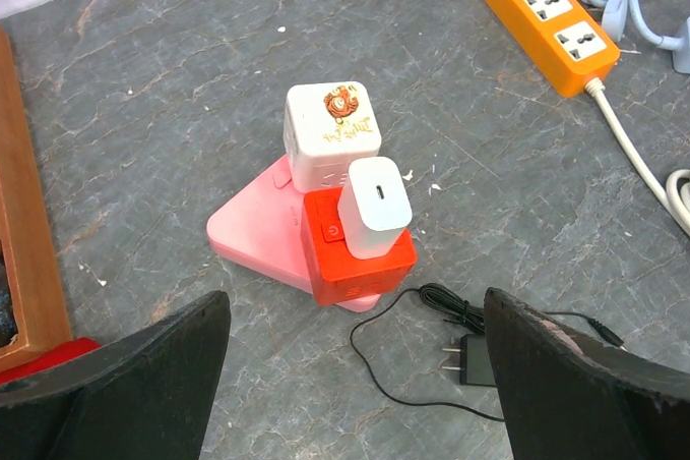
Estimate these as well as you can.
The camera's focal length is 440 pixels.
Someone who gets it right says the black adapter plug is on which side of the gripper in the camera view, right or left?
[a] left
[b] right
b

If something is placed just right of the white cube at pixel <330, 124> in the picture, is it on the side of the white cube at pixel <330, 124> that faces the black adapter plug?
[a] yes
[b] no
a

